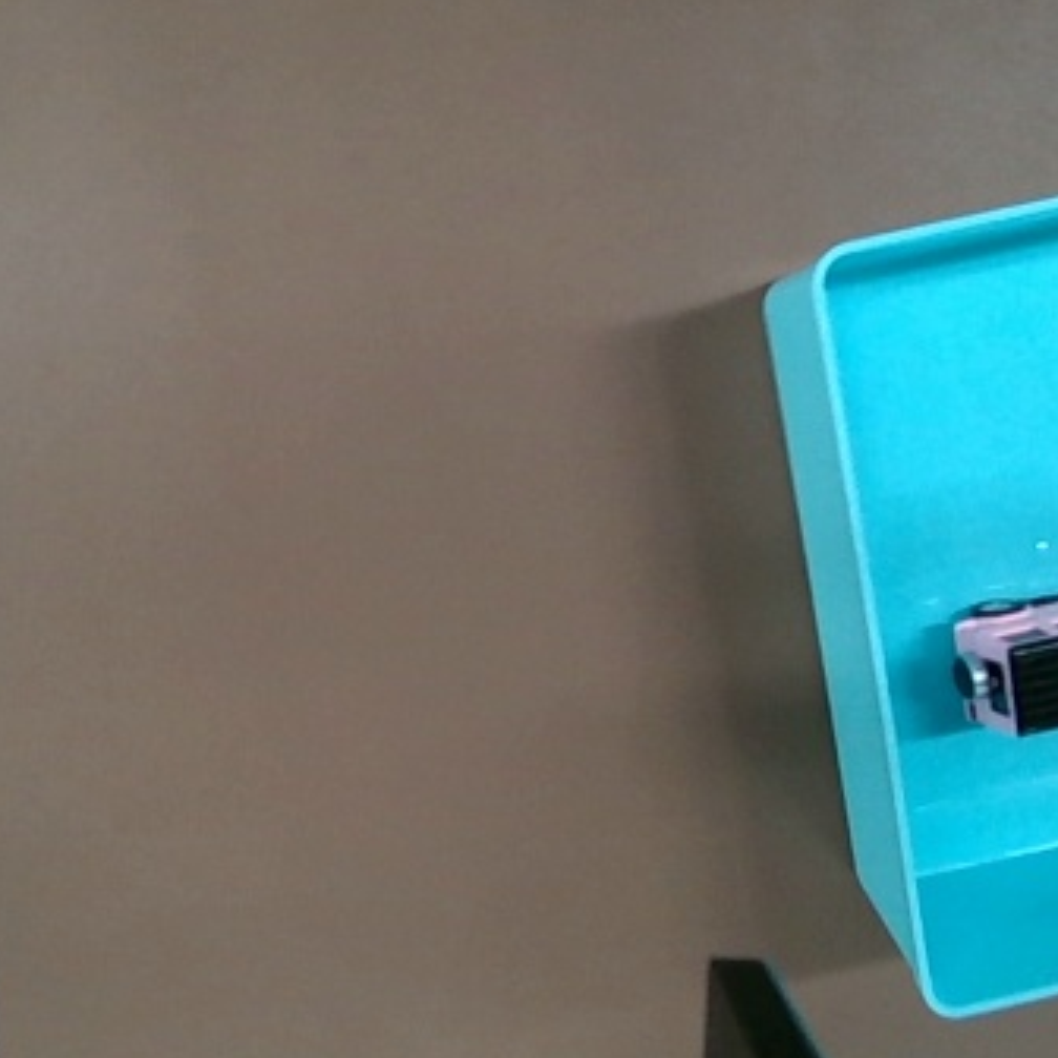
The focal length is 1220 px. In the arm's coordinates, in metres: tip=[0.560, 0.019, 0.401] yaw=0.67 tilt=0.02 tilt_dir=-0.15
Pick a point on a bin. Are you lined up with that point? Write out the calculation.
Bin: pixel (845, 606)
Going straight down, the gripper lands at: (398, 554)
Error right in the picture ≈ 0.190 m
Error up in the picture ≈ -0.016 m
Picture right, in the arm's axes = (cos(yaw), sin(yaw)) = (cos(0.67), sin(0.67)) = (0.784, 0.621)
Picture up, in the arm's axes = (-sin(yaw), cos(yaw)) = (-0.621, 0.784)
Move = error right × picture right + error up × picture up = 0.190 × (0.784, 0.621) + (-0.016) × (-0.621, 0.784) = (0.159, 0.105) m
Goal = tip + move = (0.560, 0.019) + (0.159, 0.105) = (0.719, 0.124) m
Length of the move = √(0.159² + 0.105²) = 0.191 m
Lined up (within 0.02 m)? 0.191 ≥ 0.02, so no
